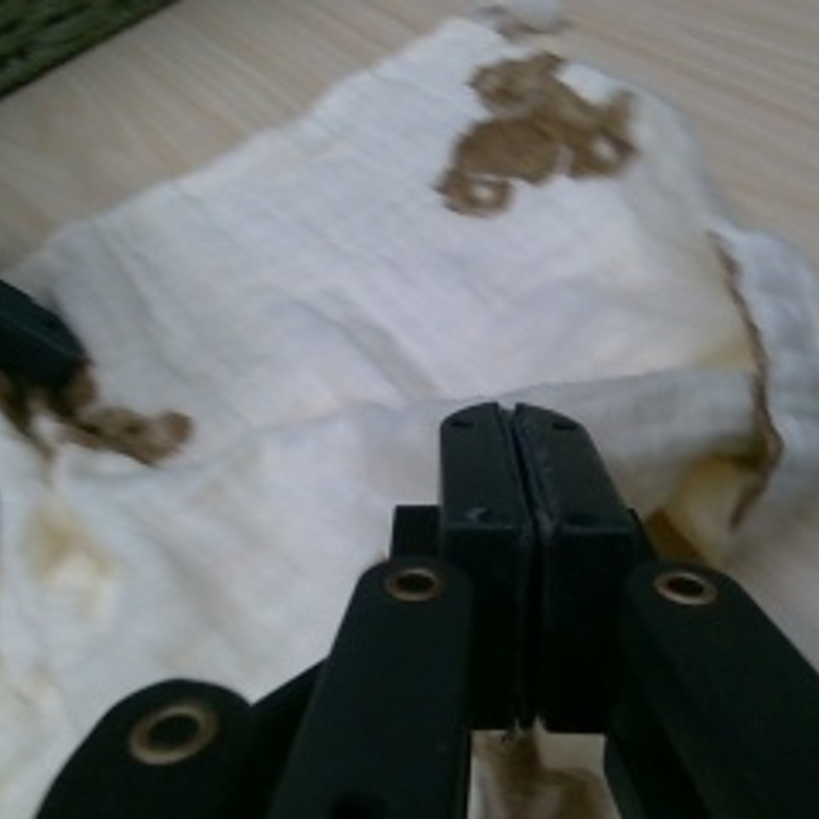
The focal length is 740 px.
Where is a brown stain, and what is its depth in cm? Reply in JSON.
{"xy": [547, 134], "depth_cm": 23.1}
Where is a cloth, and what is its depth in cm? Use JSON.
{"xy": [291, 302], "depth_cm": 21.0}
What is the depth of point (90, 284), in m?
0.23
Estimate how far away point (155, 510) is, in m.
0.17
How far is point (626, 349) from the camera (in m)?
0.18
